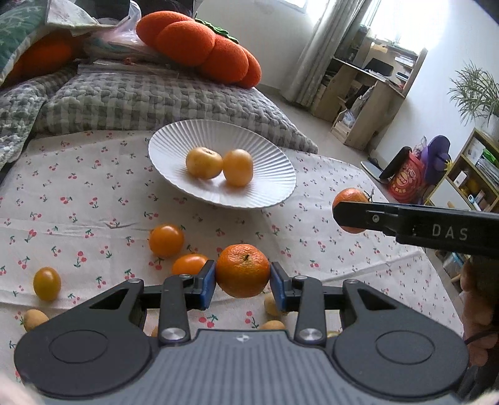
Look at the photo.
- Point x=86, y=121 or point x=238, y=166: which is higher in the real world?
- Point x=238, y=166 is higher.
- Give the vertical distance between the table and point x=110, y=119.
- It's 2.4 centimeters up.
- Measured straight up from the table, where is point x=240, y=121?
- It's 3.8 centimeters up.
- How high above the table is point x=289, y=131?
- Its height is 3.7 centimeters.
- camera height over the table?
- The camera is at 20.7 centimeters.
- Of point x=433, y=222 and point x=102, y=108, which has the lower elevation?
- Point x=102, y=108 is lower.
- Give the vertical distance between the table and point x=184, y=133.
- It's 3.2 centimeters up.
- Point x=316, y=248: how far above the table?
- Its height is 0.0 centimeters.
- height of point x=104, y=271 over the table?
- It's 0.0 centimeters up.
